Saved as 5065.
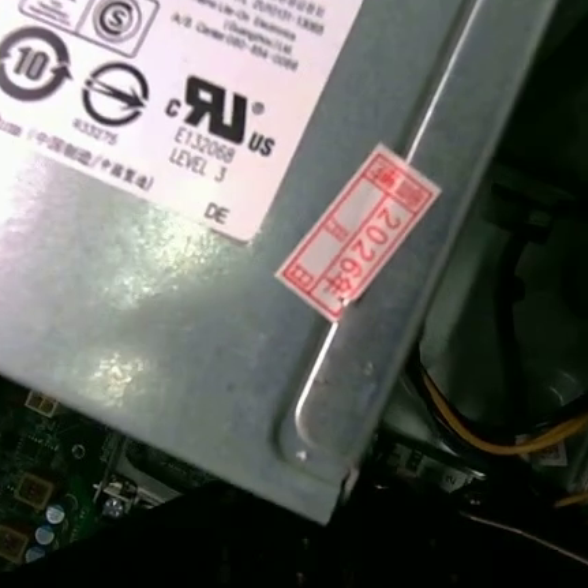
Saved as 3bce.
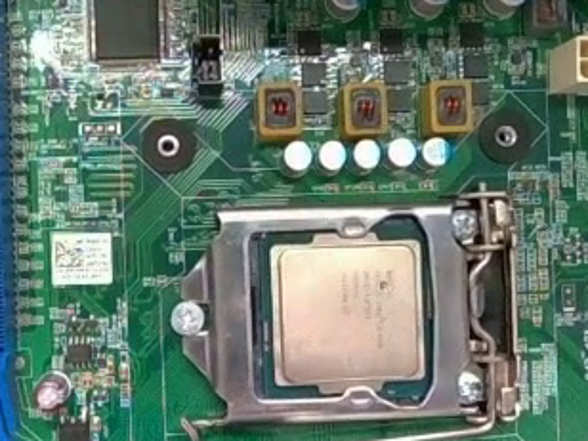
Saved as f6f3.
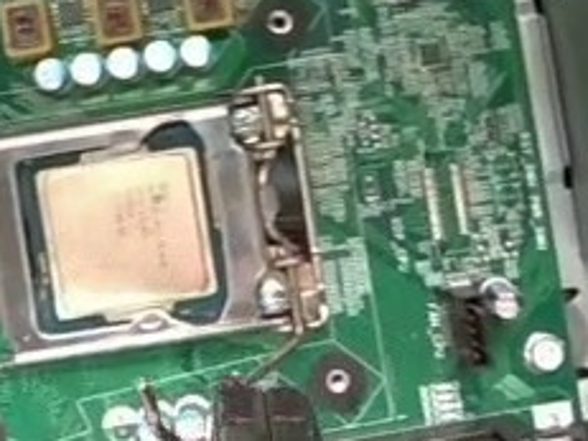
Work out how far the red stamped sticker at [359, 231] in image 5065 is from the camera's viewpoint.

About 0.047 m.

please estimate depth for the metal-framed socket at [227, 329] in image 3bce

0.164 m or so.

